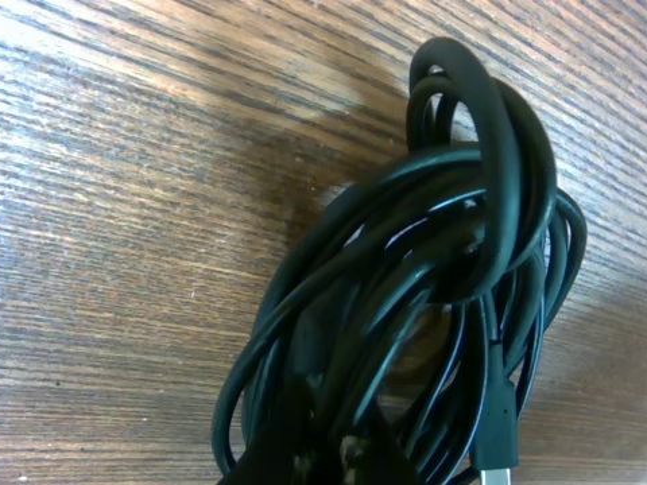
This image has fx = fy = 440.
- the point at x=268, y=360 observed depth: 8.8 cm
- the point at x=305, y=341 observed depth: 8.6 cm
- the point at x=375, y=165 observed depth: 9.6 cm
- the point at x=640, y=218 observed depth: 13.2 cm
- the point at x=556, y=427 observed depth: 15.9 cm
